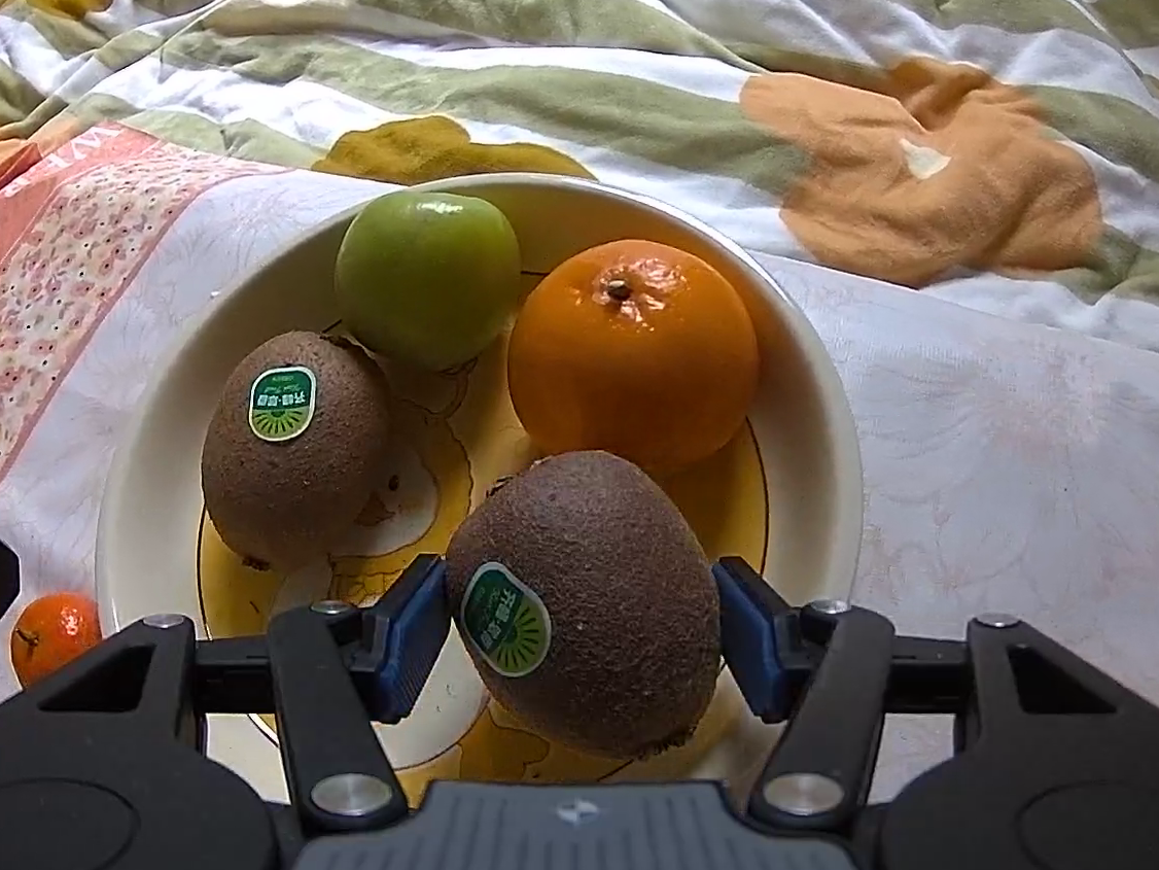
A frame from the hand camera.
(1) Would the test x < width / 2 evaluate to true for the bowl at <777, 502>?
Solution: No.
(2) Starting at the camera, which would the arm touch after the shorter straight move, the kiwi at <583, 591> or the orange at <634, 345>?
Solution: The kiwi.
(3) Gust hitting the bowl at <777, 502> on its outward-facing side: would it move left or right in the photo?
Solution: Left.
